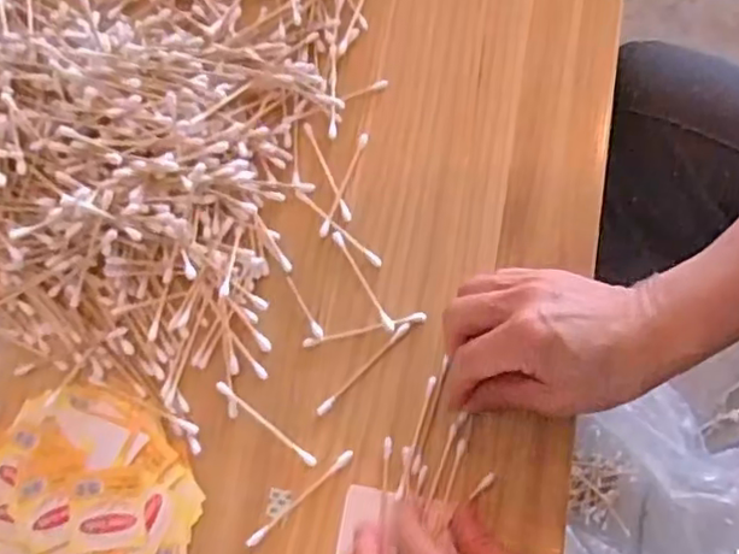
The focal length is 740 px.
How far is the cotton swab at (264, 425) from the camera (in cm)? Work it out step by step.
Edge pixels: (215, 385), (314, 467)
Actual size ≈ 7.5 cm
Size in the image = √((314 - 215)² + (467 - 385)²) = 129 px
Depth = focal length × actual size / size in the image = 740 × 7.5 / 129 = 43.0 cm
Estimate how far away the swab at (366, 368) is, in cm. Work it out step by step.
Edge pixels: (316, 415), (421, 313)
Actual size ≈ 8.7 cm
Size in the image = √((421 - 316)² + (415 - 313)²) = 146 px
Depth = focal length × actual size / size in the image = 740 × 8.7 / 146 = 44.1 cm
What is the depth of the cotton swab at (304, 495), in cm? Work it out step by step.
Edge pixels: (244, 545), (351, 450)
Actual size ≈ 8.1 cm
Size in the image = √((351 - 244)² + (545 - 450)²) = 143 px
Depth = focal length × actual size / size in the image = 740 × 8.1 / 143 = 41.9 cm
